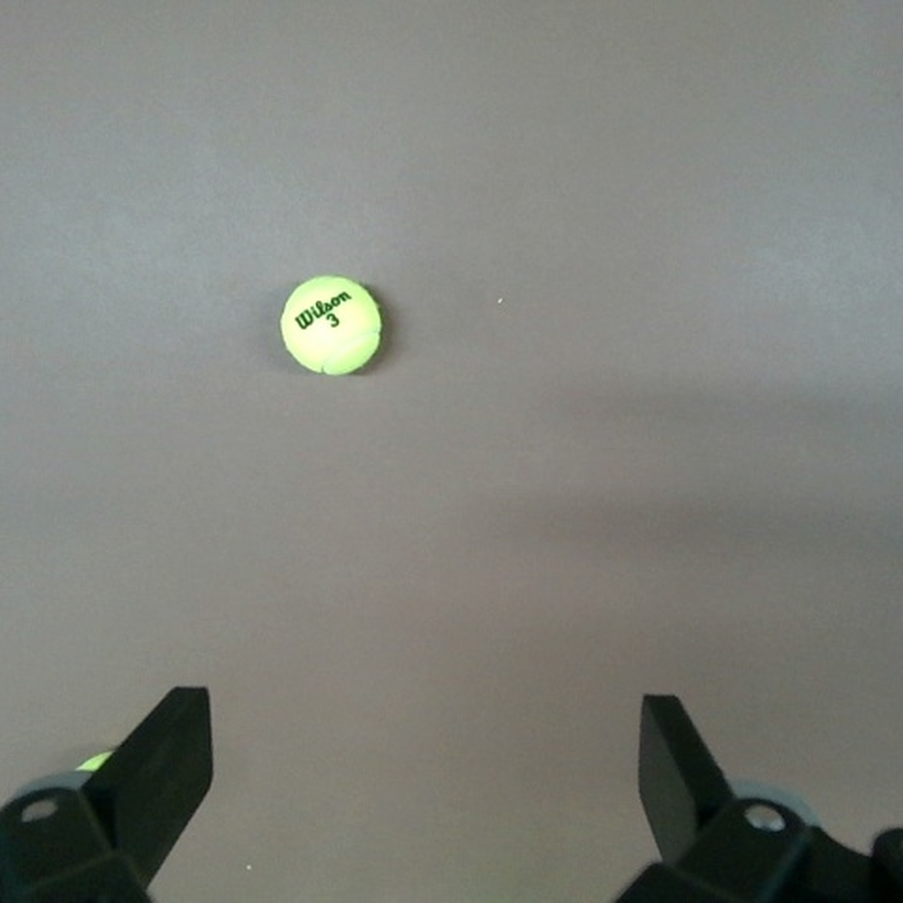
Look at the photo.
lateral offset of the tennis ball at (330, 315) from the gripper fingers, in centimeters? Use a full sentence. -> For the fingers to line up with the tennis ball at (330, 315), the hand should shift 9 cm left.
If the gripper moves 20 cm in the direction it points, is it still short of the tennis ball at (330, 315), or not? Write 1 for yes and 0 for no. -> 1
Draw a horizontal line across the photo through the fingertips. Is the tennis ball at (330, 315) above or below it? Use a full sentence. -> The tennis ball at (330, 315) appears above the fingertips in the photo.
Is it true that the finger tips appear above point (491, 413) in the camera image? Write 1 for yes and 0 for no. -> 0.
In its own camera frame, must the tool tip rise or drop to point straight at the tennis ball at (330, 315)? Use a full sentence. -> Judging by the wrist camera, the tool tip reaches alignment with the tennis ball at (330, 315) by moving up.
